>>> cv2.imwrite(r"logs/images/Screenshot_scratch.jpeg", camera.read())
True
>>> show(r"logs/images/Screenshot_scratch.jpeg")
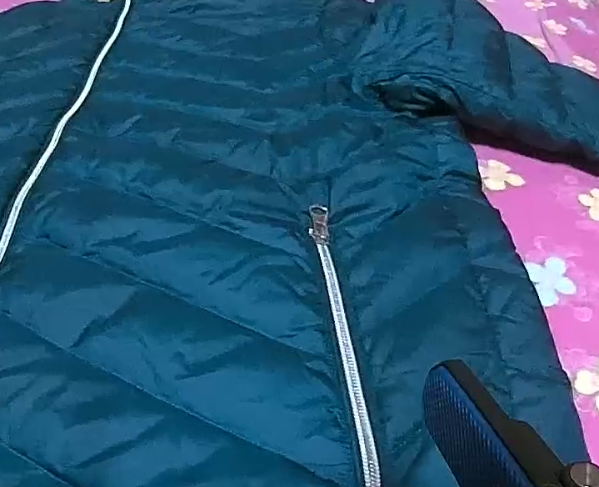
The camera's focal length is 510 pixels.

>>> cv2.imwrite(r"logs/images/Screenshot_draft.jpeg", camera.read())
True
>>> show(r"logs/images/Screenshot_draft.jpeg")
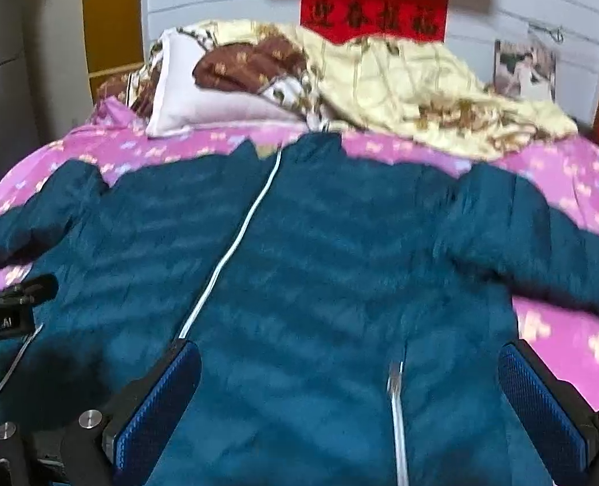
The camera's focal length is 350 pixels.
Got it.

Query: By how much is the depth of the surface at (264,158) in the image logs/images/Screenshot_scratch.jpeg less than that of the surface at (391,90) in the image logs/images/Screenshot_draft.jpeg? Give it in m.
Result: 0.610
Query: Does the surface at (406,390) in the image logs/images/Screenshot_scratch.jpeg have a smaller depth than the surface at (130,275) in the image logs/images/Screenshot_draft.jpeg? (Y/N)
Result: Y
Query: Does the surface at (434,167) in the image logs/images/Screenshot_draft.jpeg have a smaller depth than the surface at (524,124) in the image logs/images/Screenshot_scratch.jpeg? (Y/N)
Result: N
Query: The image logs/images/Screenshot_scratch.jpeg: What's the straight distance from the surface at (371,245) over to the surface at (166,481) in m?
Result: 0.158
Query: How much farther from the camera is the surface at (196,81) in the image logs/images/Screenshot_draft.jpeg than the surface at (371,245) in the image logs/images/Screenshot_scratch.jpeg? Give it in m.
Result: 0.512
